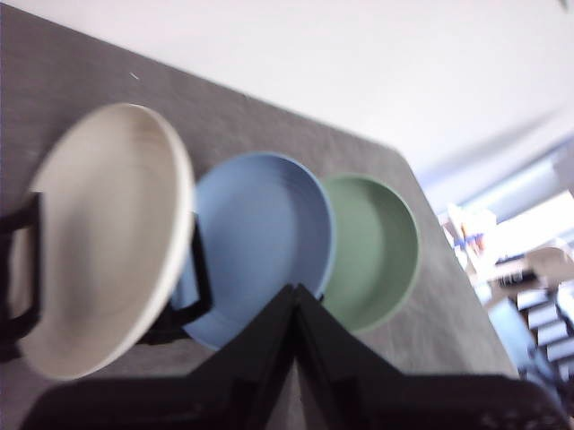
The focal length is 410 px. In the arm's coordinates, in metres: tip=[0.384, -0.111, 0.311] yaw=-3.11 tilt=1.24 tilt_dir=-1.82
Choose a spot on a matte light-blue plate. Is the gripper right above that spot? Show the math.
Matte light-blue plate: at (261, 243)
Where the gripper would land: below the image
Gap right in the image ≈ 0.101 m
Gap up in the image ≈ 0.204 m
Image right, in the arm's axes = (cos(yaw), sin(yaw)) = (cos(-3.11), sin(-3.11)) = (-1.000, -0.032)
Image up, in the arm's axes = (-sin(yaw), cos(yaw)) = (0.032, -1.000)
Move = gap right · image right + gap up · image up = 0.101 · (-1.000, -0.032) + 0.204 · (0.032, -1.000) = (-0.094, -0.207) m
Target = tip + move = (0.384, -0.111) + (-0.094, -0.207) = (0.290, -0.318) m
Distance to move = √((-0.094)² + (-0.207)²) = 0.227 m
Lined up (within 0.02 m)? 0.227 ≥ 0.02, so no
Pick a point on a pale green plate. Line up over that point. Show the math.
Pale green plate: at (377, 246)
Where the gripper would land: below the image
Gap right in the image ≈ 0.243 m
Gap up in the image ≈ 0.247 m
Image right, in the arm's axes = (cos(yaw), sin(yaw)) = (cos(-3.11), sin(-3.11)) = (-1.000, -0.032)
Image up, in the arm's axes = (-sin(yaw), cos(yaw)) = (0.032, -1.000)
Move = gap right · image right + gap up · image up = 0.243 · (-1.000, -0.032) + 0.247 · (0.032, -1.000) = (-0.235, -0.255) m
Target = tip + move = (0.384, -0.111) + (-0.235, -0.255) = (0.149, -0.366) m
Distance to move = √((-0.235)² + (-0.255)²) = 0.347 m
Lined up before the move (within 0.02 m)? 0.347 ≥ 0.02, so no
